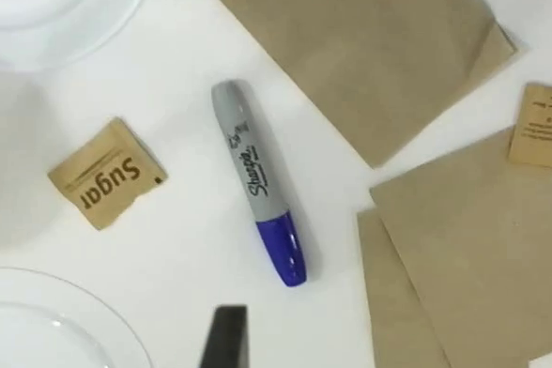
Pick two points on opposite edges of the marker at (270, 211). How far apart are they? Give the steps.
Real size ≈ 13.6 cm
Opposite edges: (224, 83), (298, 285)
Size in the image = √((298 − 224)² + (285 − 83)²) = 215 px
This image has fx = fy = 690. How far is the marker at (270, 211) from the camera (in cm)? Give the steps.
Distance from the camera = focal length × real size / size in the image = 690 × 13.6 / 215 = 43.6 cm
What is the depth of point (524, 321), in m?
0.47
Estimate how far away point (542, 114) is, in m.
0.40
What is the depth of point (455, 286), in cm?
45.9
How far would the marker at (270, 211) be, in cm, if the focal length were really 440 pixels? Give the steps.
Distance from the camera = focal length × real size / size in the image = 440 × 13.6 / 215 = 27.8 cm
